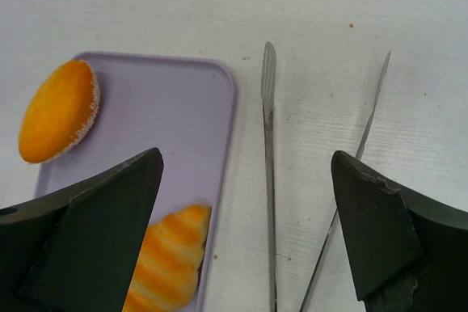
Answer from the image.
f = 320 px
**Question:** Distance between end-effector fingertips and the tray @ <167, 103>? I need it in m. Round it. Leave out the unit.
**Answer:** 0.22

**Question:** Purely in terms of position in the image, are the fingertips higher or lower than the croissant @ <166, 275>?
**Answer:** higher

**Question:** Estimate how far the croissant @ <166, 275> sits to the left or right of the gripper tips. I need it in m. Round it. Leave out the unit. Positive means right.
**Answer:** -0.07

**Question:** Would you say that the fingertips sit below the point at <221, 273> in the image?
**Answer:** no

